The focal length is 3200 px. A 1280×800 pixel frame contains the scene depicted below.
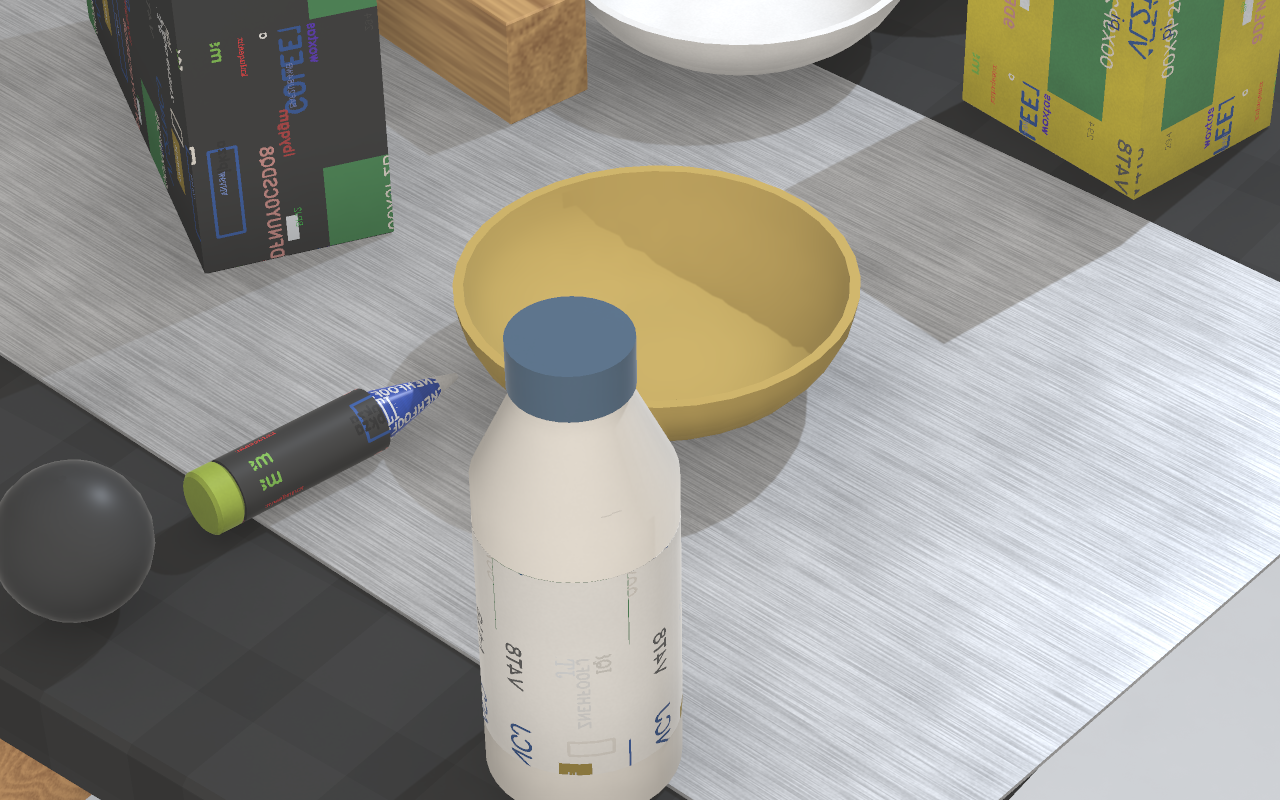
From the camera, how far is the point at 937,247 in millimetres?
965

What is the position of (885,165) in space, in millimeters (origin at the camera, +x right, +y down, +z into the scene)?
(77, -73, 1000)

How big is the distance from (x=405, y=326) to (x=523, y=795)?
0.654 feet

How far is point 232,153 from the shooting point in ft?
3.074

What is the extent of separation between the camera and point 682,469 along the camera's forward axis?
885 millimetres

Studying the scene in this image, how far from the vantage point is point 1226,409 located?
2.961 ft

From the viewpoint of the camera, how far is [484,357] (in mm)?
877

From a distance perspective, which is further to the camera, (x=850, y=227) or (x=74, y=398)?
(x=850, y=227)

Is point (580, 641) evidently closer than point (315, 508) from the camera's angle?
Yes

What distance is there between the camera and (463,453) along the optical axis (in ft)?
2.926

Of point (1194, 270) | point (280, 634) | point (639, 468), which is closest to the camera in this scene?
point (639, 468)

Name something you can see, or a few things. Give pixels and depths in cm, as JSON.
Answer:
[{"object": "ball", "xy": [74, 541], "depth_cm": 81.4}, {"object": "bottle", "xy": [577, 565], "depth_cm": 73.0}]

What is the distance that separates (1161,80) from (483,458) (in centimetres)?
31.7

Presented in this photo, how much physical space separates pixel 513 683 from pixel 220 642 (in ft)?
0.357

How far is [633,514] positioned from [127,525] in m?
0.160

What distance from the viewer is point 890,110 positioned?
1024 millimetres

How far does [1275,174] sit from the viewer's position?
99.5cm

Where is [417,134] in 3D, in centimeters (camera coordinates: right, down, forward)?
(-7.1, -8.4, 101.7)
